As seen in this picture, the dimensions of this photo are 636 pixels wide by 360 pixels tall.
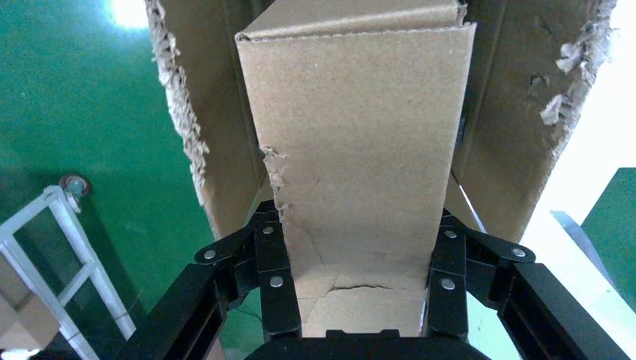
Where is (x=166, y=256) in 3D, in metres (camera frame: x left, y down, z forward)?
(0.603, 0.288, 1.283)

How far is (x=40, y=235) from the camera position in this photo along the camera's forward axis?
1.122m

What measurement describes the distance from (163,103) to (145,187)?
0.323 metres

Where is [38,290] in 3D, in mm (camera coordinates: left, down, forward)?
(817, 311, 944)

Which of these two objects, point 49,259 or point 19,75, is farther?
point 49,259

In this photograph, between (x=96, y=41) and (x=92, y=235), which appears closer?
(x=96, y=41)

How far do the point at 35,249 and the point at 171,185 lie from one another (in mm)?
591

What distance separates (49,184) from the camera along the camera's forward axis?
1.072 metres

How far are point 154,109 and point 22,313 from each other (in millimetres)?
670

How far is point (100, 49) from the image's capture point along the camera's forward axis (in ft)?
2.656

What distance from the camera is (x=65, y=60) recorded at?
82.6 centimetres

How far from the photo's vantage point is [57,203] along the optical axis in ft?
3.182

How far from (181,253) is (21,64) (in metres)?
0.757

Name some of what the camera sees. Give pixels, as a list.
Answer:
- small box [360, 150]
- carton walls [517, 113]

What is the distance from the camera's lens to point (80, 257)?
3.757 ft

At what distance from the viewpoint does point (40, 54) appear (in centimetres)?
81.8

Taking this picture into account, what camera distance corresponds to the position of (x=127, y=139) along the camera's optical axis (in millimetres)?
963
